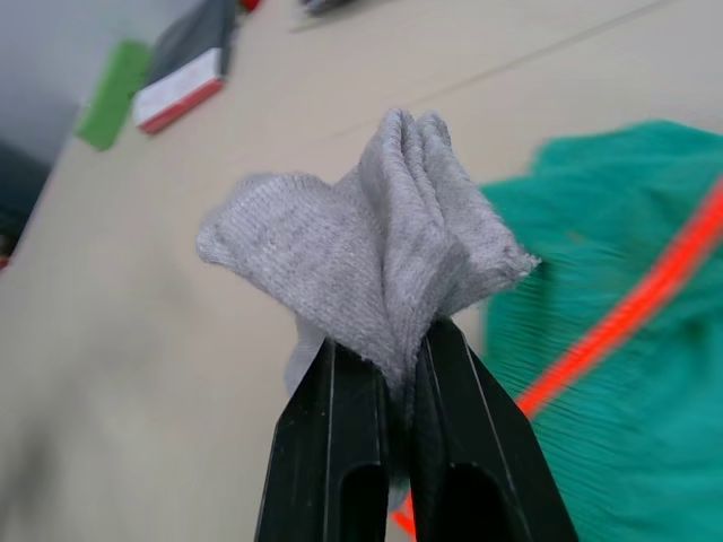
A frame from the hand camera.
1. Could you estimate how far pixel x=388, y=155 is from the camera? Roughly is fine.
10 cm.
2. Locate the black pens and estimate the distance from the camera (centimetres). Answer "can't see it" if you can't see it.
can't see it
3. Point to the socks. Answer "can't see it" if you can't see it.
x=374, y=271
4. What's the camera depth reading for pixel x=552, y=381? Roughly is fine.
17 cm.
